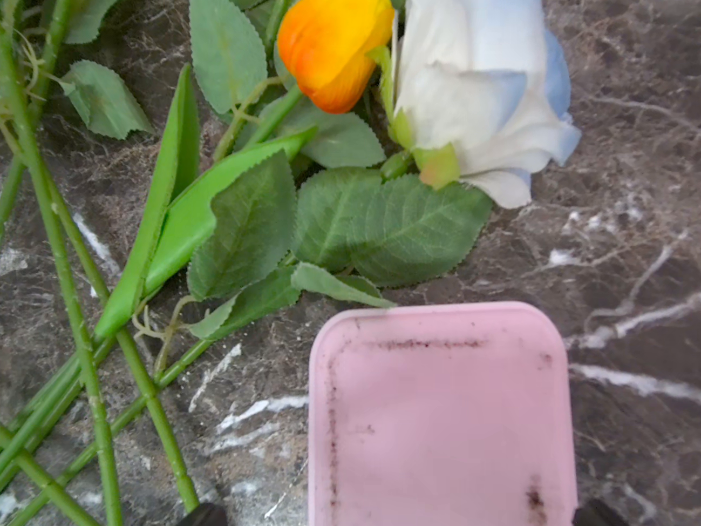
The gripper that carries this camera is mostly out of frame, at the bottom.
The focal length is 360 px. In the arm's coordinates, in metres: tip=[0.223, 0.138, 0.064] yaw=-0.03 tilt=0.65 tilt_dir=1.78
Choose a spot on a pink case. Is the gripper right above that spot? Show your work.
Pink case: pixel (443, 492)
Spot straight below the gripper: (411, 491)
Gap right in the picture ≈ 0.010 m
Gap up in the picture ≈ 0.000 m
Picture right, in the arm's axes = (cos(yaw), sin(yaw)) = (cos(-0.03), sin(-0.03)) = (1.000, -0.030)
Picture up, in the arm's axes = (-sin(yaw), cos(yaw)) = (0.030, 1.000)
Move = gap right × picture right + gap up × picture up = 0.010 × (1.000, -0.030) + 0.000 × (0.030, 1.000) = (0.010, 0.000) m
Target = tip + move = (0.223, 0.138) + (0.010, 0.000) = (0.233, 0.138) m
Length of the move = √(0.010² + 0.000²) = 0.010 m
Lined up (within 0.02 m)? 0.010 < 0.02, so yes
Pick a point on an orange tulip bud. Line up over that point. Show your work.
Orange tulip bud: pixel (335, 26)
Spot straight below the gripper: (411, 491)
Gap right in the picture ≈ -0.025 m
Gap up in the picture ≈ 0.150 m
Picture right, in the arm's axes = (cos(yaw), sin(yaw)) = (cos(-0.03), sin(-0.03)) = (1.000, -0.030)
Picture up, in the arm's axes = (-sin(yaw), cos(yaw)) = (0.030, 1.000)
Move = gap right × picture right + gap up × picture up = -0.025 × (1.000, -0.030) + 0.150 × (0.030, 1.000) = (-0.021, 0.151) m
Target = tip + move = (0.223, 0.138) + (-0.021, 0.151) = (0.202, 0.289) m
Length of the move = √((-0.021)² + 0.151²) = 0.152 m
Lined up before the move (within 0.02 m)? 0.152 ≥ 0.02, so no
